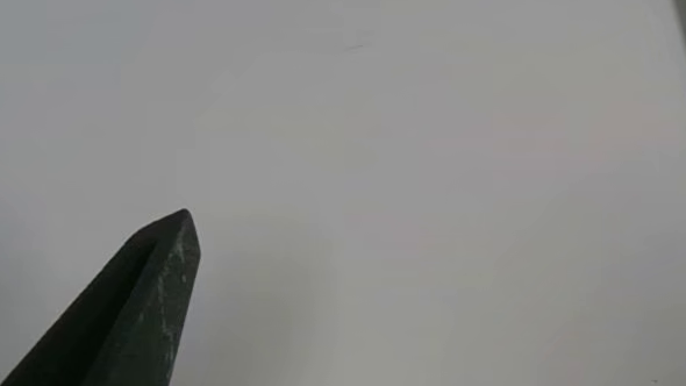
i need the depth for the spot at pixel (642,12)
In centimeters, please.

It's about 31.4 cm away.

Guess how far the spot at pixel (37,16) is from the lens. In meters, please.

Its depth is about 0.308 m.

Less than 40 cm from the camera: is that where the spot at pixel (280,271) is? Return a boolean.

True

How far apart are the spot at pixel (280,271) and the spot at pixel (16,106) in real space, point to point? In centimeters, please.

I get 11.7 cm.

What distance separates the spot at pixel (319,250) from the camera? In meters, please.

That's 0.277 m.

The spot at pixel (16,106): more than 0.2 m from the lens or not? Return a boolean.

True

